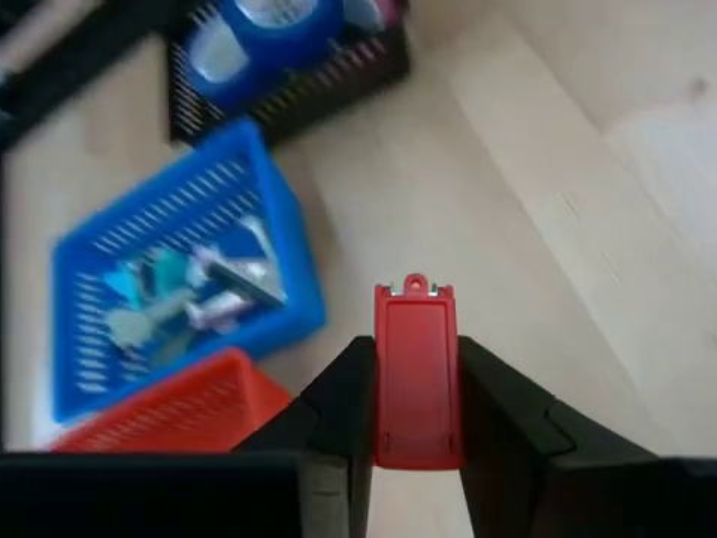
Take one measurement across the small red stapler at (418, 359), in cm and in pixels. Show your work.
Real size: about 4.0 cm
Endpoints: (418, 274), (418, 470)
Apparent size = 470 - 274 = 196 px
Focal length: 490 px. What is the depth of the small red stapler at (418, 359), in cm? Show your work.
Depth = focal length * real size / apparent size = 490 * 4.0 / 196 = 10.0 cm
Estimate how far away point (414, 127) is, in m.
0.28
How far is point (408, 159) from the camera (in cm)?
27.0
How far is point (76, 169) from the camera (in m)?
0.41
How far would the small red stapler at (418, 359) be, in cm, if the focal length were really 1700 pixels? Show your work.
Depth = focal length * real size / apparent size = 1700 * 4.0 / 196 = 34.7 cm
